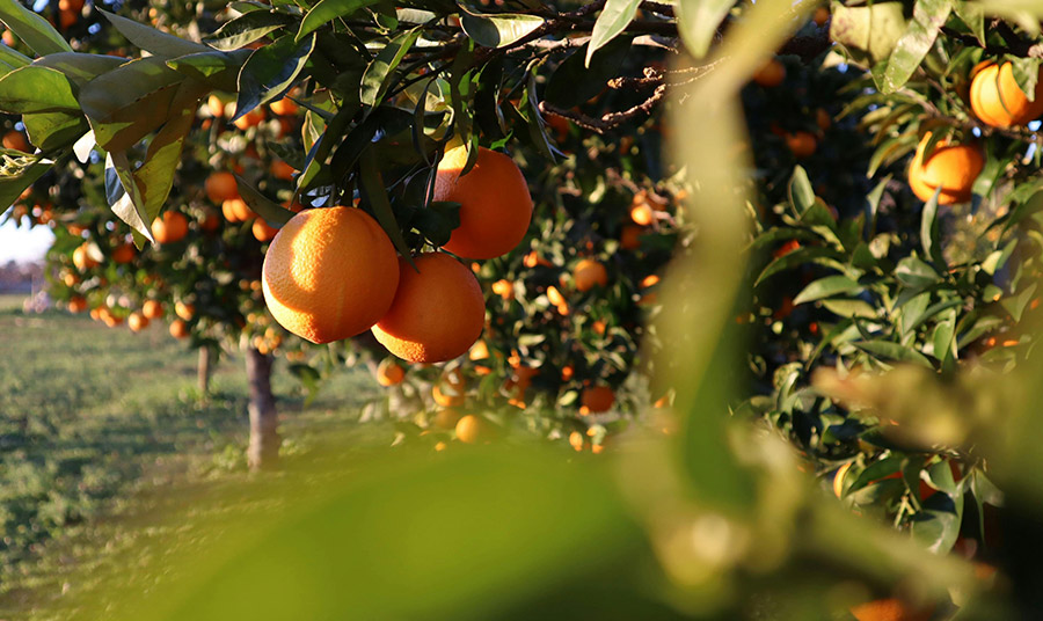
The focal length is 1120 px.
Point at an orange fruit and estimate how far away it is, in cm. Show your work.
Position in the image: (330, 275)
Opposite edges: (270, 312), (386, 235)
Size in pixels = √((386 - 270)² + (312 - 235)²) = 139 px
Physical size ≈ 8.2 cm
Depth = focal length × physical size / size in pixels = 1120 × 8.2 / 139 = 66.1 cm
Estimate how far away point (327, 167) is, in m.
0.682
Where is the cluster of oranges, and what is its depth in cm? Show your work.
Position in the image: (394, 287)
Opposite edges: (274, 315), (531, 213)
Size in pixels = √((531 - 274)² + (315 - 213)²) = 277 px
Physical size ≈ 17.2 cm
Depth = focal length × physical size / size in pixels = 1120 × 17.2 / 277 = 69.5 cm
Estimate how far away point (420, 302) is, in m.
0.696
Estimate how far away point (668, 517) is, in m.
0.300
